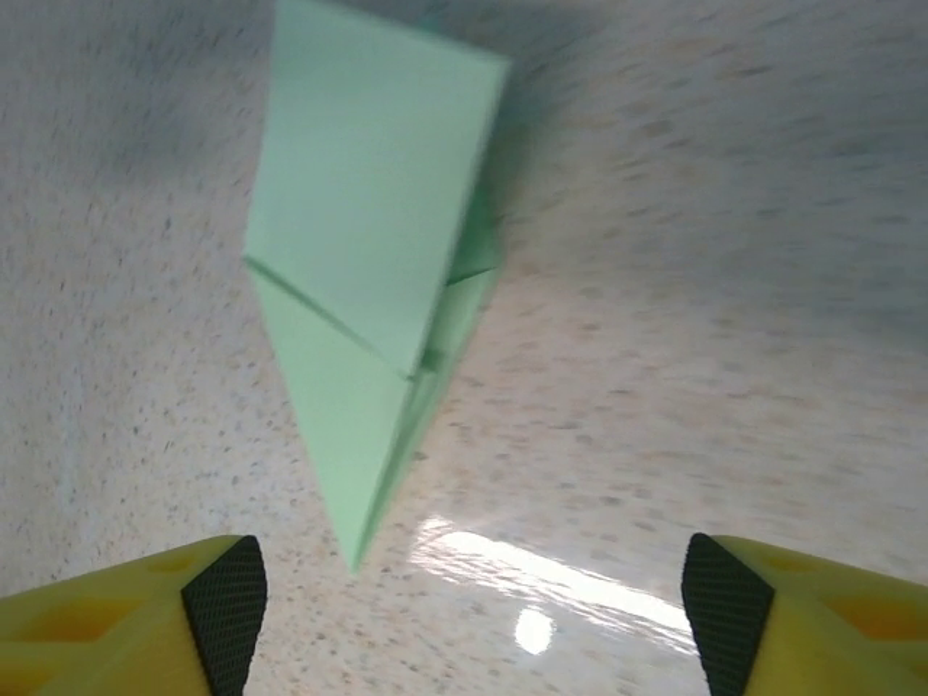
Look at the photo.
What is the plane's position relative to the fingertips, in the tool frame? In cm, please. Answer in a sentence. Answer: Reaching the plane means the fingers travel 3.3 centimeters to the left, 2.1 centimeters up and 11.7 centimeters forward.
